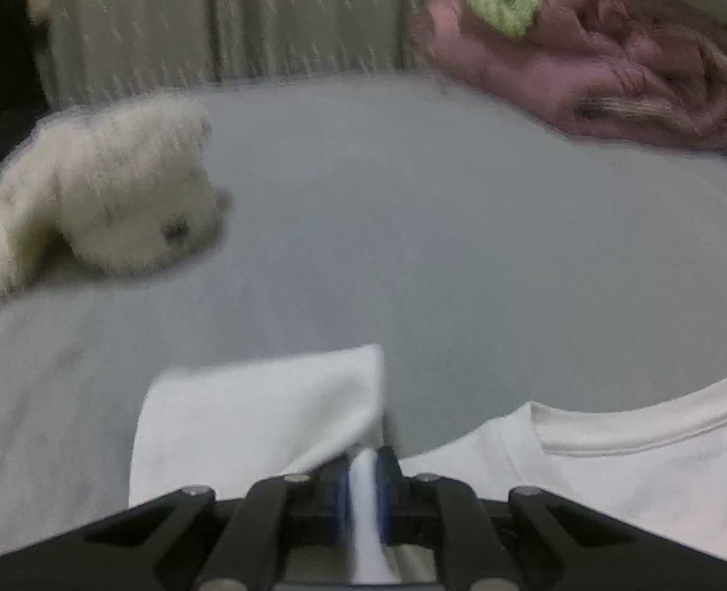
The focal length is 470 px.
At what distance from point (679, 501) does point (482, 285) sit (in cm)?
17.5

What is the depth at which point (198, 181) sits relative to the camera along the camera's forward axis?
0.324 metres

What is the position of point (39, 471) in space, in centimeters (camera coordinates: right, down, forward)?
(-14.5, 7.4, 15.9)

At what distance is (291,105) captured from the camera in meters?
0.768

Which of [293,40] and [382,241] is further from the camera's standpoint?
[293,40]

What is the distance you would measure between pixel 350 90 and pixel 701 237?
2.416 ft

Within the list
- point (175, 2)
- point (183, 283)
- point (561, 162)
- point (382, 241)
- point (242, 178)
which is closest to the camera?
point (183, 283)

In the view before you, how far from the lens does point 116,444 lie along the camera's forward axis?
0.177 m

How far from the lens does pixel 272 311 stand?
0.261m

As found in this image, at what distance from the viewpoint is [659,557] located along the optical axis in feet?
0.185

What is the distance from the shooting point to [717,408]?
0.551ft

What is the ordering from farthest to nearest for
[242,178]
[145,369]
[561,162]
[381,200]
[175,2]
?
[175,2] > [561,162] > [242,178] > [381,200] > [145,369]

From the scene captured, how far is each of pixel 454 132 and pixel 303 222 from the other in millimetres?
345

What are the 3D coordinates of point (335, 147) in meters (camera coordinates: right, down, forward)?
(-0.033, -0.178, 0.537)

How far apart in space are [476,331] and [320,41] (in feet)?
6.741

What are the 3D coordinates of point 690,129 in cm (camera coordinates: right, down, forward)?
(57.7, -31.3, 63.8)

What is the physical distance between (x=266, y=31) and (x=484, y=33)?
1.353 m

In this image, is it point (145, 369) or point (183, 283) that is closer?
point (145, 369)

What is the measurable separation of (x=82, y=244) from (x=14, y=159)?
0.192m

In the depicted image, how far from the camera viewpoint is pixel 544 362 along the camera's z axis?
0.223m

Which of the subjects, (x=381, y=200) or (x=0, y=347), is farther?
(x=381, y=200)

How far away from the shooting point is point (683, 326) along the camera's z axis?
0.817 feet

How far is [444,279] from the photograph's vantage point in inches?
11.40
